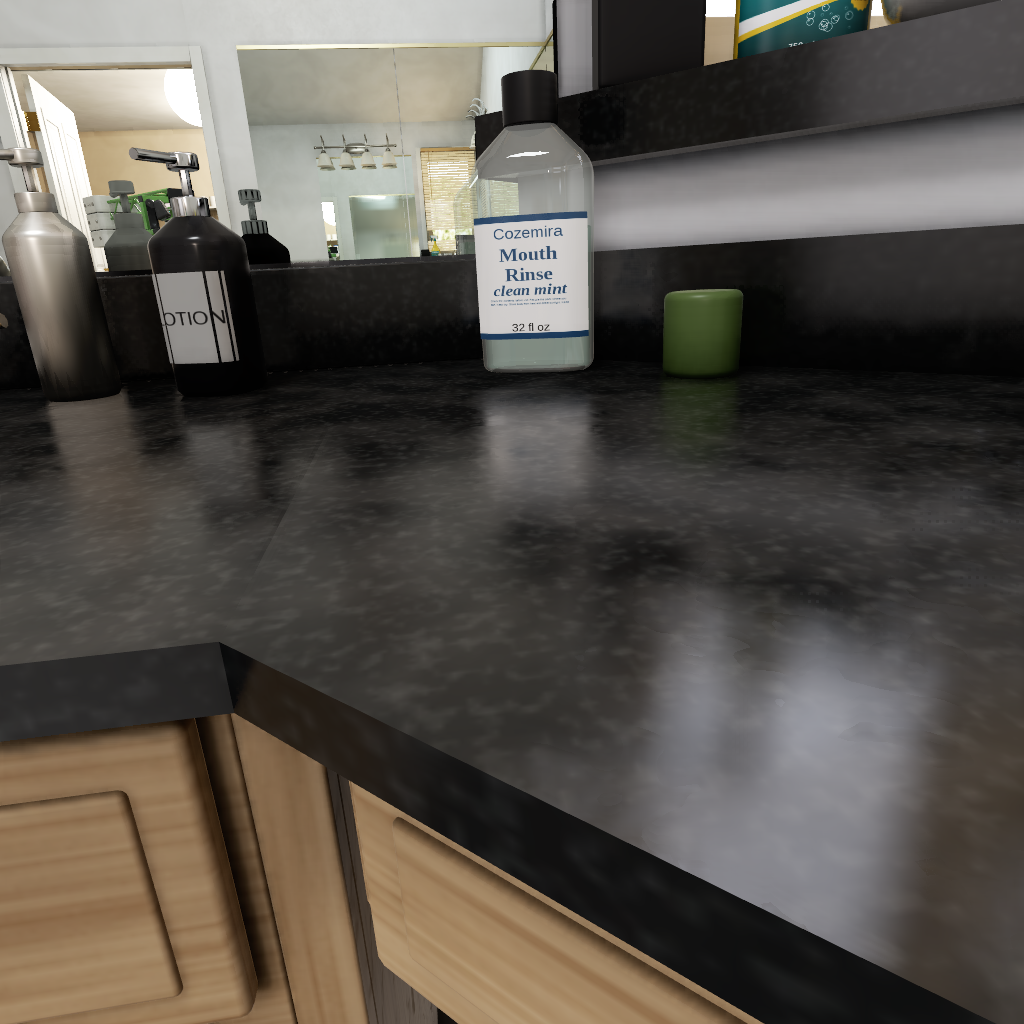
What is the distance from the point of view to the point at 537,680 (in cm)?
15.5

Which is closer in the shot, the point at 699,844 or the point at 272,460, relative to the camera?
the point at 699,844

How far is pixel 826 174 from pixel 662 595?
487 mm

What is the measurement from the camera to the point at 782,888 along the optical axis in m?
0.101

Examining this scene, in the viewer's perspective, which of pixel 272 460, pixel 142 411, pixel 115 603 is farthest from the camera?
pixel 142 411

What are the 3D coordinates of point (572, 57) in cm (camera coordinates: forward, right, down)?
(67.1, 5.9, -44.3)

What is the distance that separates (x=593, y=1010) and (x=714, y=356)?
0.451 m

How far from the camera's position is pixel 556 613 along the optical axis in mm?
185

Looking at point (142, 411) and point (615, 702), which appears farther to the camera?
point (142, 411)

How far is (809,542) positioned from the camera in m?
0.222

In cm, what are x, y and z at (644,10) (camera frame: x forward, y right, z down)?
(57.2, 11.0, -41.7)

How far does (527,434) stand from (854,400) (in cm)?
21.3

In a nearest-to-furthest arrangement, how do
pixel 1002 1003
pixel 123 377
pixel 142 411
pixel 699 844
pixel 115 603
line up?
pixel 1002 1003
pixel 699 844
pixel 115 603
pixel 142 411
pixel 123 377

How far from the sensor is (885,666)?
0.505 ft

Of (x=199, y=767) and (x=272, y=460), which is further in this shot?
(x=272, y=460)

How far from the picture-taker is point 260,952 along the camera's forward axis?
0.927 feet

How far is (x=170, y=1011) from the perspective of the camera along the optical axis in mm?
265

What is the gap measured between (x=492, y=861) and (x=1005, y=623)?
13.6cm

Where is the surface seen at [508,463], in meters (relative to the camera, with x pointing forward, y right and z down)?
(0.331, -0.002, -0.023)

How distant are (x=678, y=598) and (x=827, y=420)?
24.5 cm

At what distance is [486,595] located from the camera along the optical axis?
0.197 metres

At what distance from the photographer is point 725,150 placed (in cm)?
57.0

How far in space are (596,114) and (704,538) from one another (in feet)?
1.676
